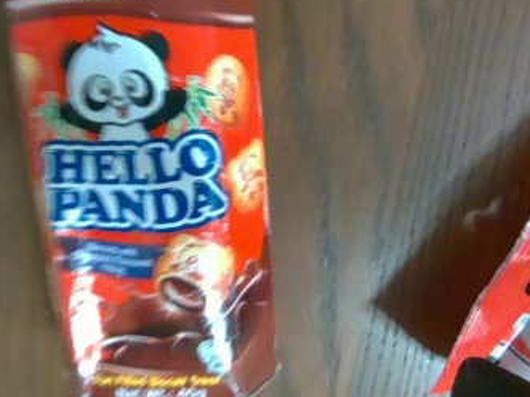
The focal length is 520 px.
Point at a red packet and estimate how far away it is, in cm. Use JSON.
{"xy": [128, 7], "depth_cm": 13.7}
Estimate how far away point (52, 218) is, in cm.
15.8
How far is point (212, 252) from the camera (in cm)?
15.3
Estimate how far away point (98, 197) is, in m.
0.154
